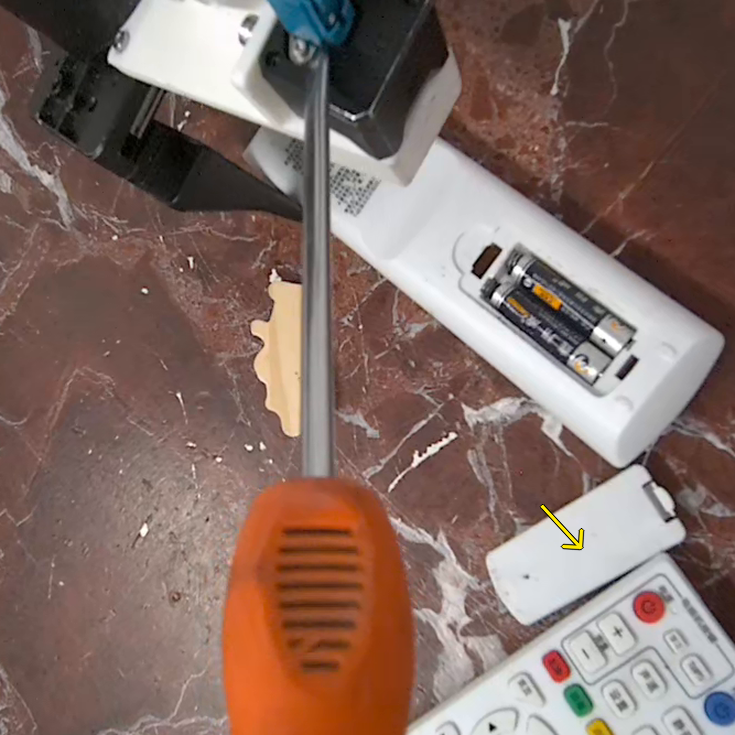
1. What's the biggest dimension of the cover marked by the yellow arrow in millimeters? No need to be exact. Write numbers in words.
Sixty-two millimetres
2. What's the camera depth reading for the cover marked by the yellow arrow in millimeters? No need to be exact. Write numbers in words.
Two hundred thirty-nine millimetres
